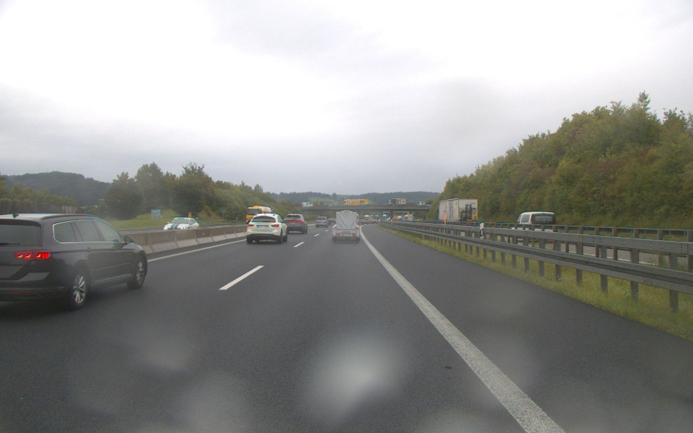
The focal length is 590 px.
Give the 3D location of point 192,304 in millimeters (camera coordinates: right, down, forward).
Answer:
(-2650, 1448, 10256)

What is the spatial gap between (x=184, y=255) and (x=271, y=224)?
9.74 metres

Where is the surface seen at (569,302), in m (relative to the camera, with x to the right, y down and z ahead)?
(4.14, 1.53, 10.94)

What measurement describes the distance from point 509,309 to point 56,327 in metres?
6.99

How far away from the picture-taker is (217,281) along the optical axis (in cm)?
1367

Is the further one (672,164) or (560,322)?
(672,164)

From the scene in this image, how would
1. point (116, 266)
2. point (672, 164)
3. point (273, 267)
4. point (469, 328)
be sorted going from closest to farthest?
point (469, 328) → point (116, 266) → point (273, 267) → point (672, 164)

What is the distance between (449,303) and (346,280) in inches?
162

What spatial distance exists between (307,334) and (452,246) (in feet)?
74.6

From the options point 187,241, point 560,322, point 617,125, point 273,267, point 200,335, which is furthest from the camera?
point 617,125

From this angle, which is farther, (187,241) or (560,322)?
(187,241)

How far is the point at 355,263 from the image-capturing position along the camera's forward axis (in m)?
19.4

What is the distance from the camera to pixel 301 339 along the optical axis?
7.45 meters

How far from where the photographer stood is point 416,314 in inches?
370

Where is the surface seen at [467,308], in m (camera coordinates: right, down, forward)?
(2.03, 1.48, 9.96)

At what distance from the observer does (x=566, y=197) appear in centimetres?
6035

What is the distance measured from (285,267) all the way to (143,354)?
1109cm

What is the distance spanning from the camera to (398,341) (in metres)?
7.35

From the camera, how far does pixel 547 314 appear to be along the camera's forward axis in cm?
957

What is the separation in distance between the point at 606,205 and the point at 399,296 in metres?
44.7

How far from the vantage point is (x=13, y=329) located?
784 cm

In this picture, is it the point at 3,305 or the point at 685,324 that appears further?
the point at 685,324

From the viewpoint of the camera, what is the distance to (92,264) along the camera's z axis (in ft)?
32.1
